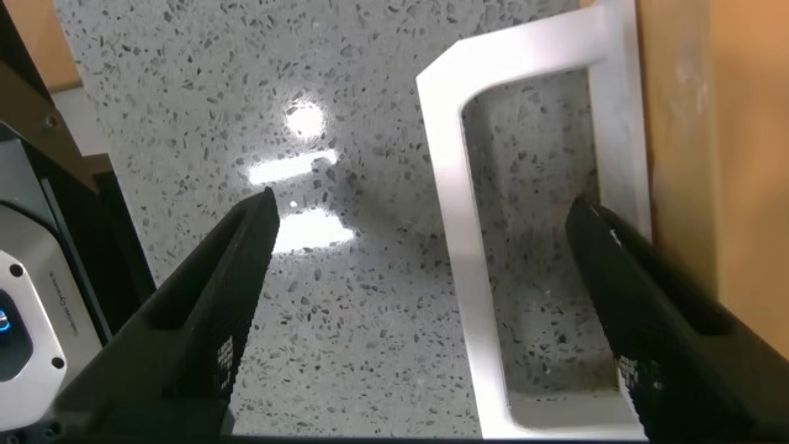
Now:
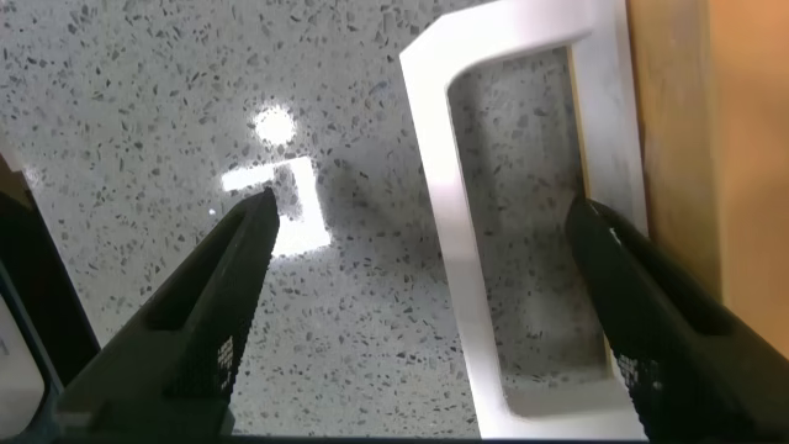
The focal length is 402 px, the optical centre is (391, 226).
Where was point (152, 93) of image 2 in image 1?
[241, 82]
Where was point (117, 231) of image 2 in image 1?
[197, 220]
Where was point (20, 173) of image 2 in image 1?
[105, 159]
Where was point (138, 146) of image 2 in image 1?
[224, 135]
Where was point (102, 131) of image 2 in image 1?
[190, 119]
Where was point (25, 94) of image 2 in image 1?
[117, 81]
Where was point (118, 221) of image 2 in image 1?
[199, 210]
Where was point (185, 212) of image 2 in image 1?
hidden
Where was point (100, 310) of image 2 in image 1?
hidden
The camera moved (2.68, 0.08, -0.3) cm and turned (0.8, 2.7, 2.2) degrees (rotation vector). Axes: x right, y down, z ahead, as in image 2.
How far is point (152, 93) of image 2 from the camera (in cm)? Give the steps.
Match in image 1: (241, 82)
Lens distortion: small
With the camera's turn undone = (241, 82) rotated by (-0.8, -2.7, -2.2) degrees = (214, 92)
Parallax in x = 214 - 152 = 62 px
Pixels from centre = 214 - 391 = -177 px
Depth = (focal length * move right - pixels from centre * move ahead) / parallax = (402 * 2.68 - (-177) * (-0.3)) / 62 = (1077.36 - 53.1) / 62 = 1024.26 / 62 = 16.5 cm
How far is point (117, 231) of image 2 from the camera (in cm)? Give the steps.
Match in image 1: (197, 220)
Lens distortion: small
With the camera's turn undone = (197, 220) rotated by (-0.8, -2.7, -2.2) degrees = (173, 234)
Parallax in x = 173 - 117 = 56 px
Pixels from centre = 173 - 391 = -218 px
Depth = (focal length * move right - pixels from centre * move ahead) / parallax = (402 * 2.68 - (-218) * (-0.3)) / 56 = (1077.36 - 65.4) / 56 = 1011.96 / 56 = 18.1 cm
